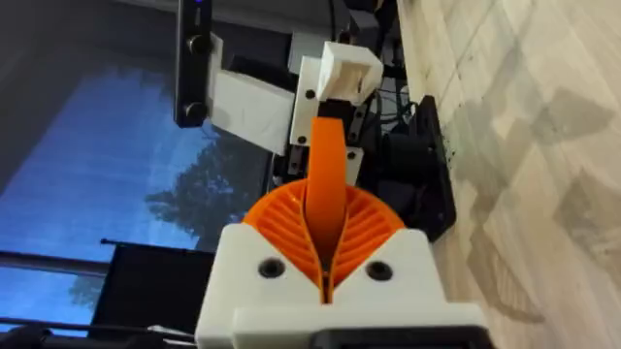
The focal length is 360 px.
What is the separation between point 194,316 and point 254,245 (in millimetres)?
1678

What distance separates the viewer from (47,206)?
6.695ft

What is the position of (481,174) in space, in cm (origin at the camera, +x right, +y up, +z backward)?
(17.2, -0.5, -36.5)

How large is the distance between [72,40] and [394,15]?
263.8 centimetres

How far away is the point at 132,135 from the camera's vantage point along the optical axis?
2.323m

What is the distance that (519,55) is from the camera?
339mm

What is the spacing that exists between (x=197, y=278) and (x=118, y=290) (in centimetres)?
34.0

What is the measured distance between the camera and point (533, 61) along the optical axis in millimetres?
319

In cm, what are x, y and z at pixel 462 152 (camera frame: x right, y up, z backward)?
(17.0, 2.0, -40.9)

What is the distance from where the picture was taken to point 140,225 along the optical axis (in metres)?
2.087

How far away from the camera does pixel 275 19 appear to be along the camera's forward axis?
3.067m

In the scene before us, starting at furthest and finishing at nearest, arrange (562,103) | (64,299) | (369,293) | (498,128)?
(64,299) > (498,128) > (562,103) > (369,293)

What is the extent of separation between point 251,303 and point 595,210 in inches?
9.18

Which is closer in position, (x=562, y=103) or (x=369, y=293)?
(x=369, y=293)

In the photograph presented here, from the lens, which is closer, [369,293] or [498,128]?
[369,293]

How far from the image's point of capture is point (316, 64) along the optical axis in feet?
0.902

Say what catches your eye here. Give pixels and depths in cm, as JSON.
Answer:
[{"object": "holder", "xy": [348, 68], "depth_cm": 23.8}]

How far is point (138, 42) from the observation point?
265.1 cm
